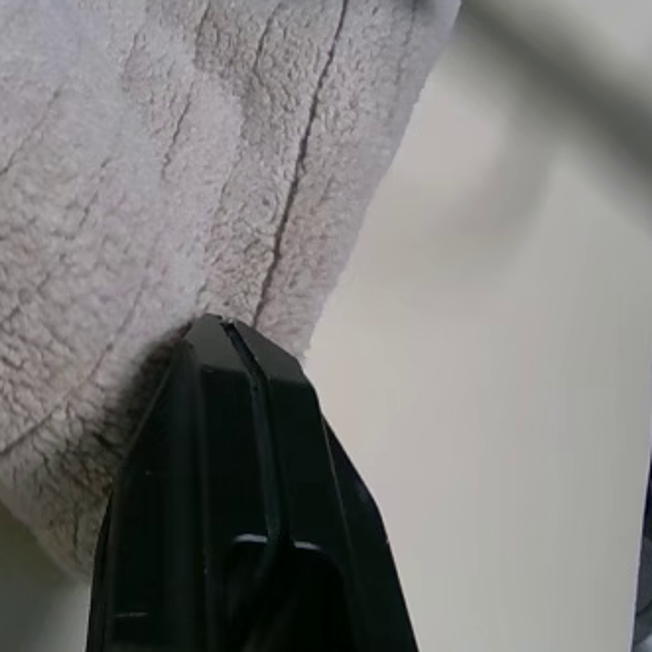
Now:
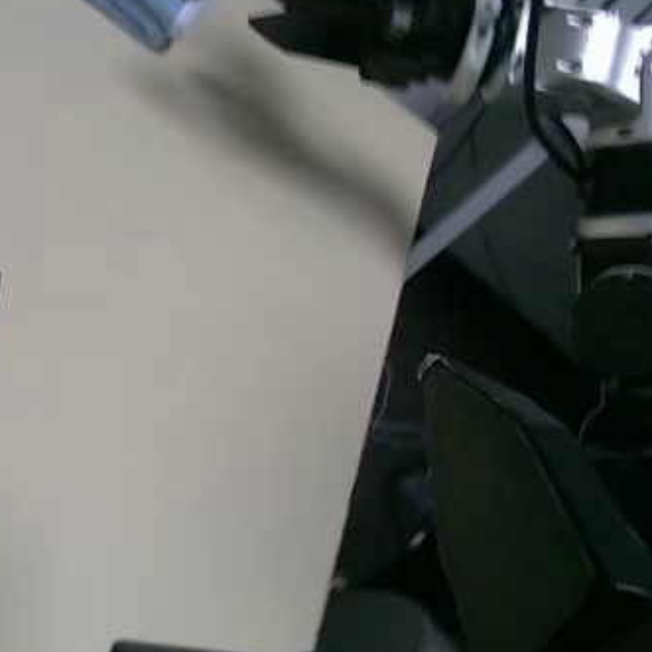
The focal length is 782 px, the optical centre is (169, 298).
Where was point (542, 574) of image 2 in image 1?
on the gripper
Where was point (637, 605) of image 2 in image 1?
on the gripper
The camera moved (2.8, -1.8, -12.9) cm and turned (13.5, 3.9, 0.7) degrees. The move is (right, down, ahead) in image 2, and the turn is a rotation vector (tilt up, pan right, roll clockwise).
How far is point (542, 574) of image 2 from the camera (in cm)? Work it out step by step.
In image 1: it moves with the camera, so can't triangulate
Depth by eye ≈ 8.9 cm
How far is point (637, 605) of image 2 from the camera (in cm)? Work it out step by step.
In image 1: it moves with the camera, so can't triangulate
Depth by eye ≈ 7.9 cm
